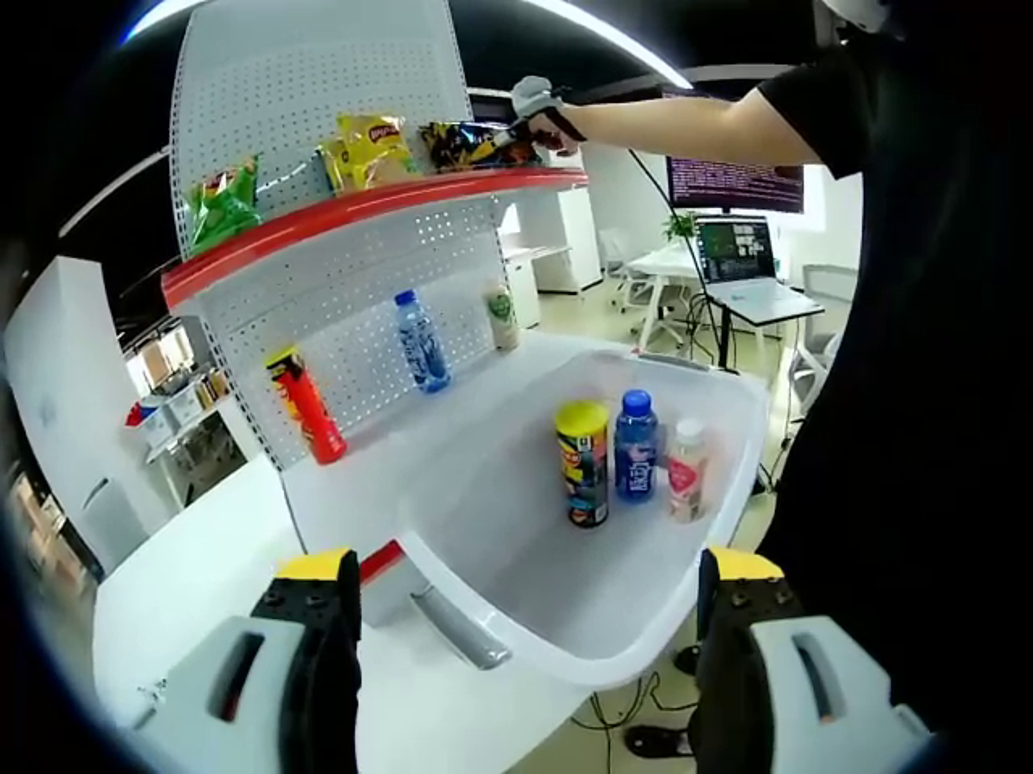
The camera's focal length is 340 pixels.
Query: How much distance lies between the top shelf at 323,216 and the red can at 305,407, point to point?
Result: Approximately 12.4 in.
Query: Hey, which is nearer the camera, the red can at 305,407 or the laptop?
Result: The red can.
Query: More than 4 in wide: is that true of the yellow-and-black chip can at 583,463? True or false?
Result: False.
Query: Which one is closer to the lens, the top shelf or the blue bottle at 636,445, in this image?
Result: The top shelf.
